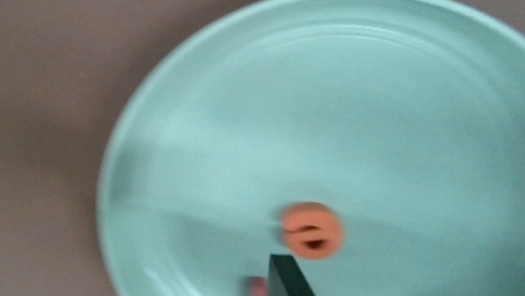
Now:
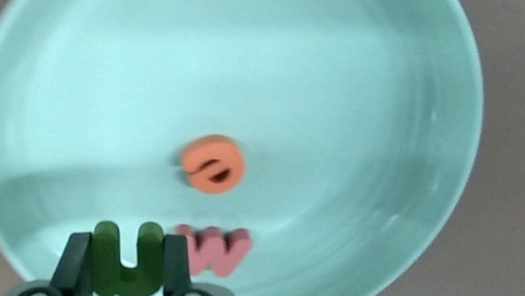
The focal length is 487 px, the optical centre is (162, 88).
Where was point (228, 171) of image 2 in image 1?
[324, 241]
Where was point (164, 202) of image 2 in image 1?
[253, 251]
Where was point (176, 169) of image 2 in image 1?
[275, 224]
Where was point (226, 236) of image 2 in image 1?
out of view
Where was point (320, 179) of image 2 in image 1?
[407, 280]
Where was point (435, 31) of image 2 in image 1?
out of view
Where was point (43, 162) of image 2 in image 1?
[161, 177]
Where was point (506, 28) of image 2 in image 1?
out of view
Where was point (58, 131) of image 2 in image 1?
[183, 154]
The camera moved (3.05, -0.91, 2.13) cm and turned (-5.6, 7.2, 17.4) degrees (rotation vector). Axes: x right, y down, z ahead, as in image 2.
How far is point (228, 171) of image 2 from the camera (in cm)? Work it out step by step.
Same point in image 1: (324, 241)
Lens distortion: small
With the camera's turn undone = (324, 241) rotated by (5.6, -7.2, -17.4) degrees = (285, 143)
Disparity in x = 285 - 228 = 57 px
Pixels from centre = 285 - 162 = 123 px
Depth = (focal length · move right - pixels from centre · move ahead) / disparity = (487 · 3.05 - 123 · 2.13) / 57 = (1485.35 - 261.99) / 57 = 1223.36 / 57 = 21.5 cm
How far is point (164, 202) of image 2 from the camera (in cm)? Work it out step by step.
Same point in image 1: (253, 251)
Lens distortion: small
With the camera's turn undone = (253, 251) rotated by (5.6, -7.2, -17.4) degrees = (226, 174)
Disparity in x = 226 - 164 = 62 px
Pixels from centre = 226 - 162 = 64 px
Depth = (focal length · move right - pixels from centre · move ahead) / disparity = (487 · 3.05 - 64 · 2.13) / 62 = (1485.35 - 136.32) / 62 = 1349.03 / 62 = 21.8 cm
